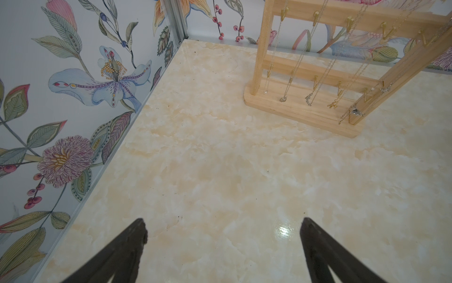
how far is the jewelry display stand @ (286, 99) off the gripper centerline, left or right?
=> That's 6 inches right.
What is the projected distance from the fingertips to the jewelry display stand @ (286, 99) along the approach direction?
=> Close to 12 inches.
